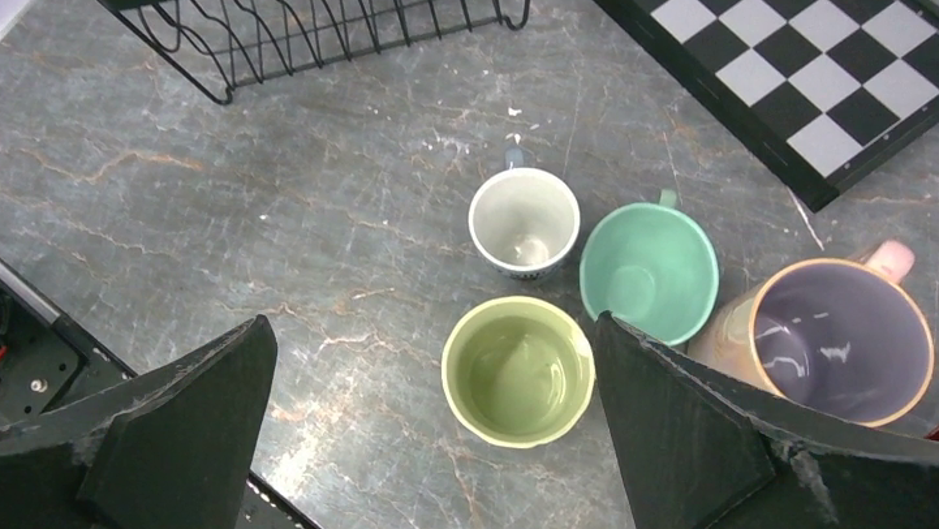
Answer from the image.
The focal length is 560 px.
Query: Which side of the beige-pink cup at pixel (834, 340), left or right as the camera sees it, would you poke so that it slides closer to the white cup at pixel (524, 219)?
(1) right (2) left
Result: 1
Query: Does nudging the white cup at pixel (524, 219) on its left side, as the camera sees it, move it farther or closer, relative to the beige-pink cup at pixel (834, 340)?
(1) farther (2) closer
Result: 2
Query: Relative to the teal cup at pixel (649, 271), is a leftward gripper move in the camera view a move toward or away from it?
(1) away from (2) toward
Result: 1
